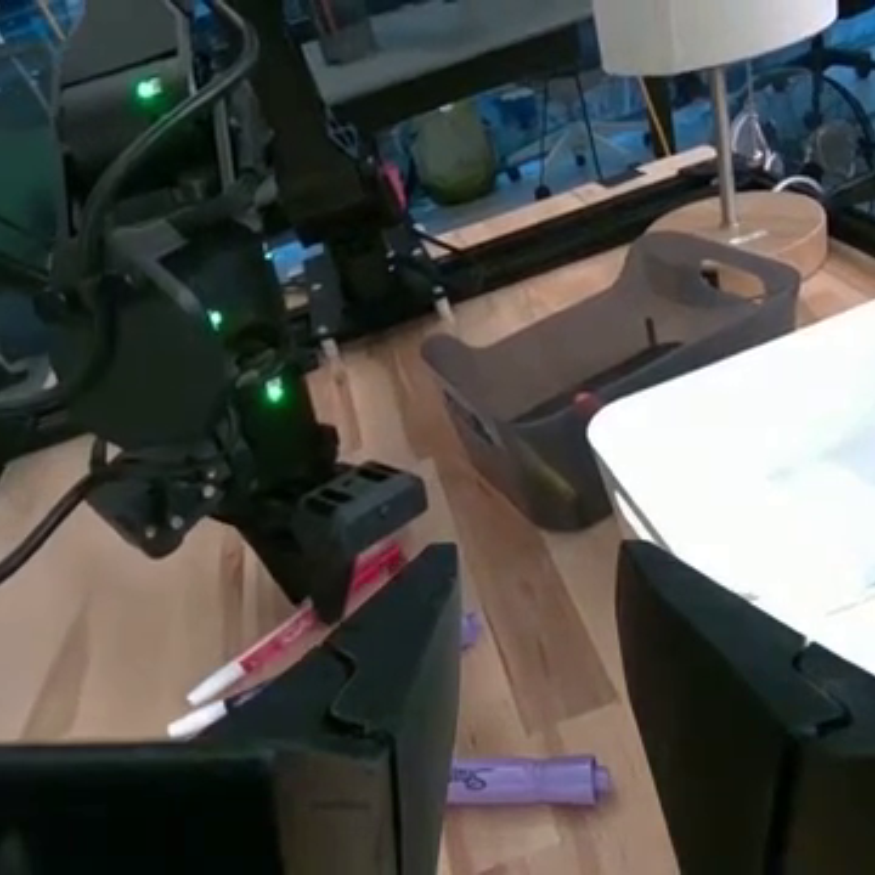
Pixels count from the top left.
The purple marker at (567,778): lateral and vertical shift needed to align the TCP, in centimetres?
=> 2.6 cm to the right / 17.3 cm down
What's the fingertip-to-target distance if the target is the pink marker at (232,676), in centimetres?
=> 34.1 cm
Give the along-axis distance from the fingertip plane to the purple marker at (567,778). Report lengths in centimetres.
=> 14.2 cm
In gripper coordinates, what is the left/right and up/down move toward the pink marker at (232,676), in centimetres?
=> 13.5 cm to the left / 20.1 cm down
